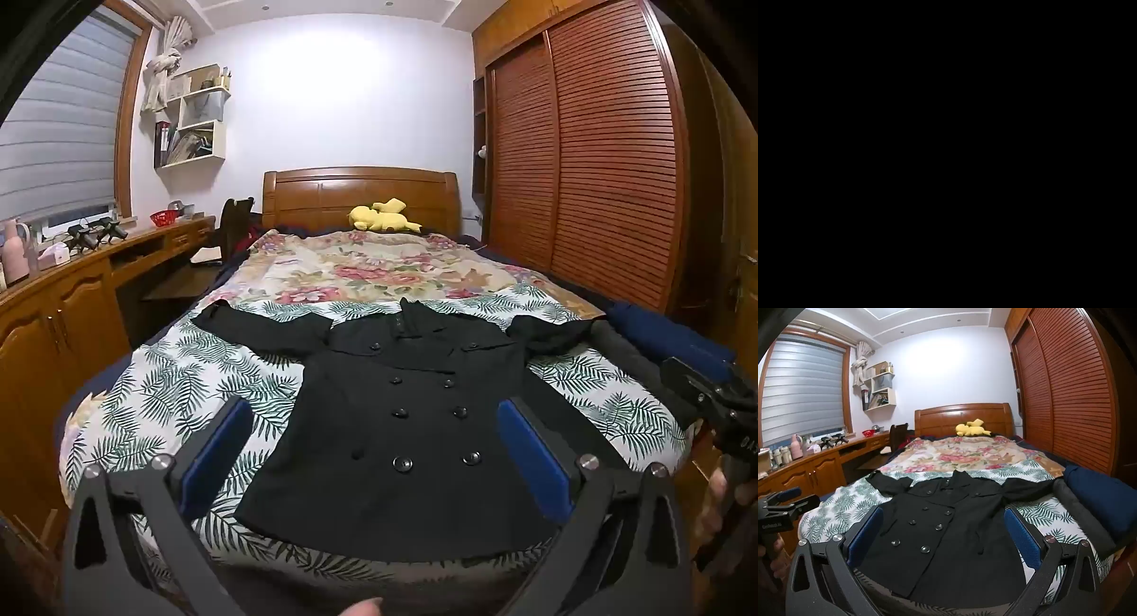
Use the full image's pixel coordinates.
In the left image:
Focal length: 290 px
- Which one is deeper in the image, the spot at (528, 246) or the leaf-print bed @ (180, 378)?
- The spot at (528, 246)
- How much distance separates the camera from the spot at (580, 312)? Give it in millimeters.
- Roughly 735 millimeters
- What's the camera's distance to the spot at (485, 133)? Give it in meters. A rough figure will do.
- Roughly 1.85 meters
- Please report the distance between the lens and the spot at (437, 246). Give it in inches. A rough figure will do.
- Roughly 71 inches
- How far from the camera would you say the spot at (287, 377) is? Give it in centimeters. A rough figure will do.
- Roughly 52 centimeters
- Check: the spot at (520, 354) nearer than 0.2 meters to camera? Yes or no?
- No
